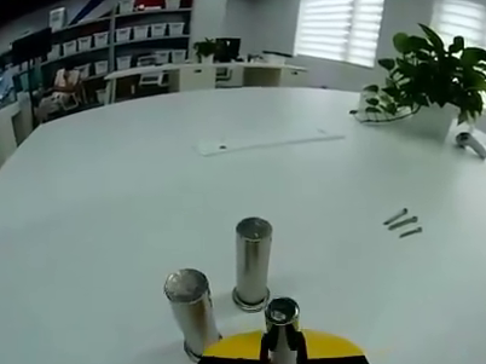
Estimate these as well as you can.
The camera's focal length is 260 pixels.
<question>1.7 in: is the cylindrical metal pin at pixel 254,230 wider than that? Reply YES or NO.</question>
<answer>NO</answer>
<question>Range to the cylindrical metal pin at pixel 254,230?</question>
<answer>Measured from the camera, the cylindrical metal pin at pixel 254,230 is 13.8 cm away.</answer>
